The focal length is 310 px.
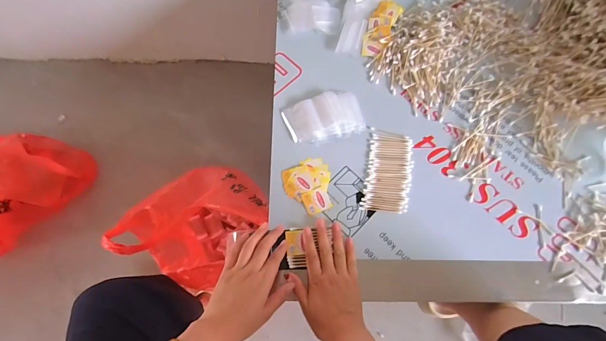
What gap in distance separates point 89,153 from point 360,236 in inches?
38.71

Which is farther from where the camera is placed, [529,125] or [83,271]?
[83,271]

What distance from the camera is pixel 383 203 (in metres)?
0.531

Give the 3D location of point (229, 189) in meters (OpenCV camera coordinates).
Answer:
(-0.171, 0.044, 0.728)

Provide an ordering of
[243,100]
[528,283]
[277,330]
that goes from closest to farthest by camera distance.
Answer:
[528,283] < [277,330] < [243,100]

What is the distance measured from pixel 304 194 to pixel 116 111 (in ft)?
3.035

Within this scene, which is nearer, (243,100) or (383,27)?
(383,27)

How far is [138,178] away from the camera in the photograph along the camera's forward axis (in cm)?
100.2

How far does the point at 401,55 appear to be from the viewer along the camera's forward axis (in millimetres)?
615

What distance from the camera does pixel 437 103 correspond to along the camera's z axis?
1.949 feet

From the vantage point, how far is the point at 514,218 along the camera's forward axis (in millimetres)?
529

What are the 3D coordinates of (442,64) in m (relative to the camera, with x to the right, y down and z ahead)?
(0.267, -0.204, 0.603)

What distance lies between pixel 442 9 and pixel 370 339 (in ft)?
2.130

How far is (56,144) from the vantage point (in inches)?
40.41

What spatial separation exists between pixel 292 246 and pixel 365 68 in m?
0.373

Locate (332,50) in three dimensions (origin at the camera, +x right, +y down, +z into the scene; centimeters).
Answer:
(5.9, -24.2, 63.2)

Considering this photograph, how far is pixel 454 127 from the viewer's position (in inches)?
22.92

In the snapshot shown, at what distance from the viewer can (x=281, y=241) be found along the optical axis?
1.654ft

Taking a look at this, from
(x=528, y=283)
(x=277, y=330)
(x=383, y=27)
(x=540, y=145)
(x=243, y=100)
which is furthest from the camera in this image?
(x=243, y=100)

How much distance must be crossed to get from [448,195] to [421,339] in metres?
0.556

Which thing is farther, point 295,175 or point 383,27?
point 383,27

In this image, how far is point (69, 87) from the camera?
1.145 m

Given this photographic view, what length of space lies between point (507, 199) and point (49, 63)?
1.501 metres
